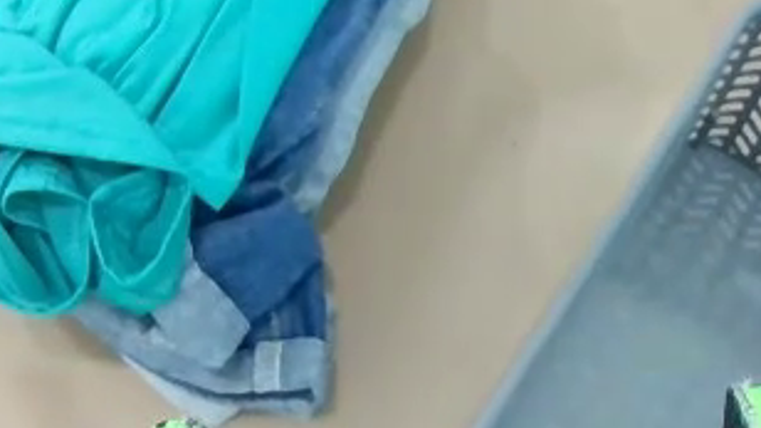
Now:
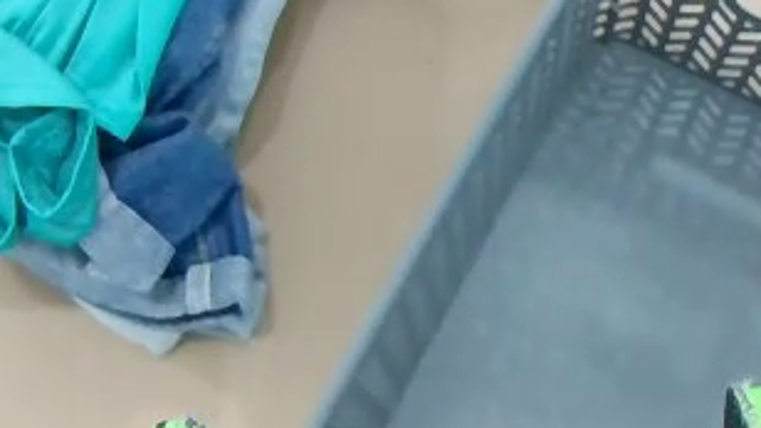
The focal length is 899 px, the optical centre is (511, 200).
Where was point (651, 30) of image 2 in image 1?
[745, 140]
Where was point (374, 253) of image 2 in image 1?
[447, 343]
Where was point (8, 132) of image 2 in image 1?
[88, 185]
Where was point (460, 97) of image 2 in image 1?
[547, 189]
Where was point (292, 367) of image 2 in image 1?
out of view
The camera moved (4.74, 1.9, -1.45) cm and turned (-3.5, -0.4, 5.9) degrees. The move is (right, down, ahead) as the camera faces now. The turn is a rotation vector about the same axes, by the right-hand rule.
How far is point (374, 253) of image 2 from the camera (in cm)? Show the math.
Same point in image 1: (447, 343)
Lens distortion: small
Without the rotation = (447, 343) rotated by (3.5, 0.4, -5.9) degrees = (466, 293)
Disparity in x = 466 - 374 = 92 px
Pixels from centre = 466 - 511 = -45 px
Depth = (focal length * move right - pixels from centre * move ahead) / disparity = (899 * 4.74 - (-45) * (-1.45)) / 92 = (4261.26 - 65.25) / 92 = 4196.01 / 92 = 45.6 cm
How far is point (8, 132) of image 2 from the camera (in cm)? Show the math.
Same point in image 1: (88, 185)
Lens distortion: too large to triangulate
Estimated depth: about 31.6 cm
